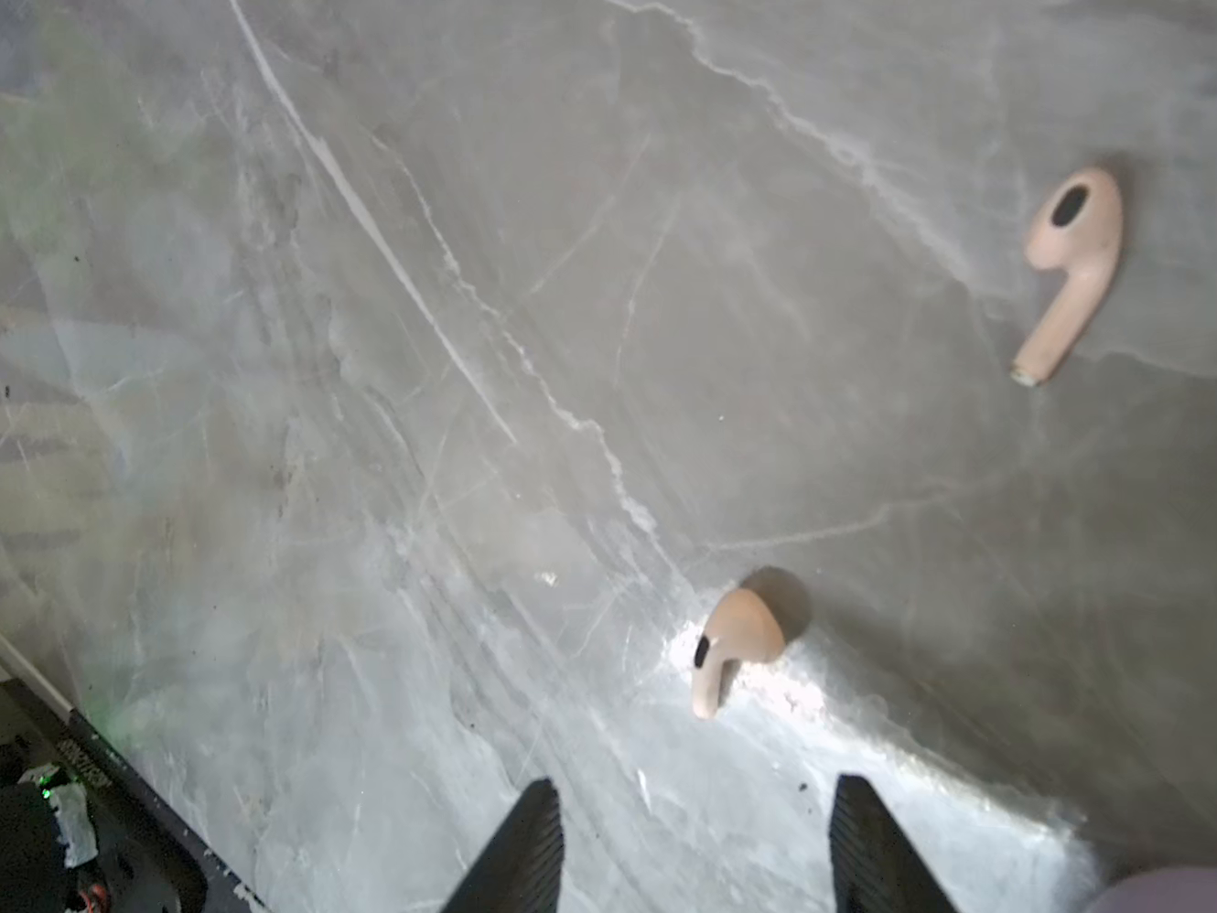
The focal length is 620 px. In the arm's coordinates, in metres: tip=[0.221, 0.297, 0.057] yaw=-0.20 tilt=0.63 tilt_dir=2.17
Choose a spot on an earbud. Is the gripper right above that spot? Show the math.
Earbud: pixel (1075, 231)
Going straight down, the gripper lands at: (788, 701)
Error right in the picture: about 0.051 m
Error up in the picture: about 0.085 m
Picture right, in the arm's axes = (cos(yaw), sin(yaw)) = (cos(-0.20), sin(-0.20)) = (0.980, -0.199)
Picture up, in the arm's axes = (-sin(yaw), cos(yaw)) = (0.199, 0.980)
Move = error right * picture right + error up * picture up = 0.051 * (0.980, -0.199) + 0.085 * (0.199, 0.980) = (0.067, 0.073) m
Target = tip + move = (0.221, 0.297) + (0.067, 0.073) = (0.288, 0.370) m
Distance to move = sqrt(0.067^2 + 0.073^2) = 0.099 m
Lined up (within 0.02 m)? 0.099 >= 0.02, so no
